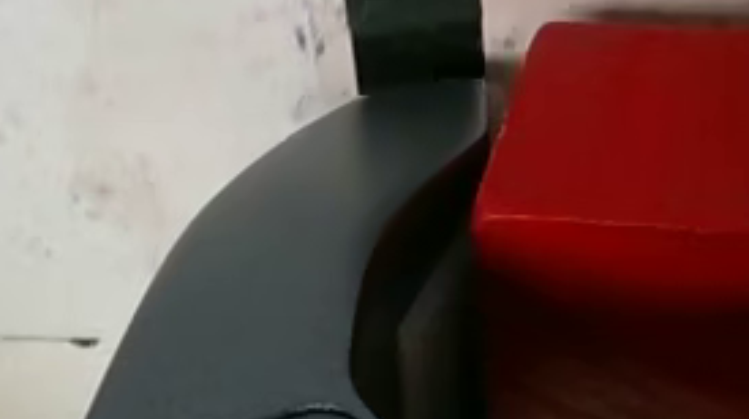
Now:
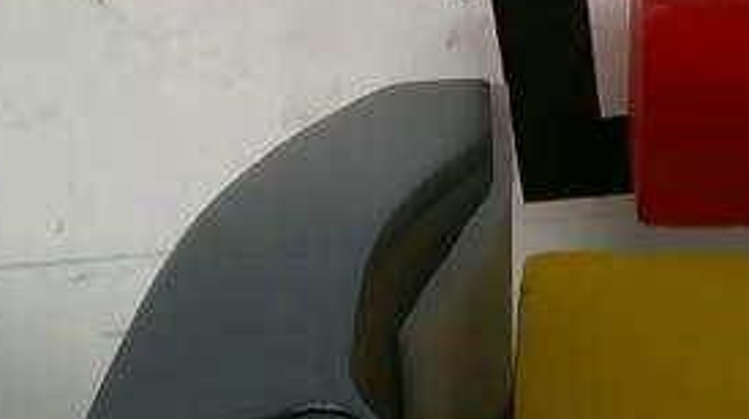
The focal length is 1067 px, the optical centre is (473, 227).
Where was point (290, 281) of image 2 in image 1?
on the gripper
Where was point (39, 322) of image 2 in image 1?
out of view
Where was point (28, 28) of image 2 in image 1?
out of view
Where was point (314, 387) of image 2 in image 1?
on the gripper
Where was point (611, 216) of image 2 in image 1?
hidden
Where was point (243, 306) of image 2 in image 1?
on the gripper
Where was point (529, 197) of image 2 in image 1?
hidden
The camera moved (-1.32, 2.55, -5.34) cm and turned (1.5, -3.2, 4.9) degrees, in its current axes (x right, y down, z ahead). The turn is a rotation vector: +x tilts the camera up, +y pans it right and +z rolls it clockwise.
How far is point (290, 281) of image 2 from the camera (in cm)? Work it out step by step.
Same point in image 1: it moves with the camera, so can't triangulate
Depth by eye ~ 8.9 cm
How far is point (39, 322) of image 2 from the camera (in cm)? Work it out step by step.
Same point in image 1: out of view, so can't triangulate
Depth by eye ~ 25.2 cm
